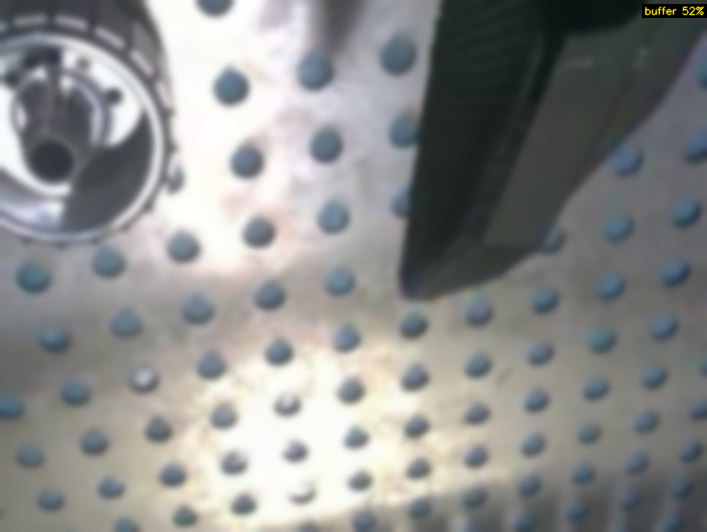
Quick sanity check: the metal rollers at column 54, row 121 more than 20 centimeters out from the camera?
no
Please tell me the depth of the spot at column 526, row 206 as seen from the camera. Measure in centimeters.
7.9
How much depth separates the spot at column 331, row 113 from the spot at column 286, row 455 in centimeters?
4.2
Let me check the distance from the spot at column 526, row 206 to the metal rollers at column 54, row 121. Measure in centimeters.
7.3
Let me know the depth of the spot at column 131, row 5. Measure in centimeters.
13.5
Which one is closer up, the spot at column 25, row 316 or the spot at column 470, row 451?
spot at column 25, row 316
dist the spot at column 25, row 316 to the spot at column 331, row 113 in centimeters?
7.4
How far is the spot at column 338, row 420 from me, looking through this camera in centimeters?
19.4
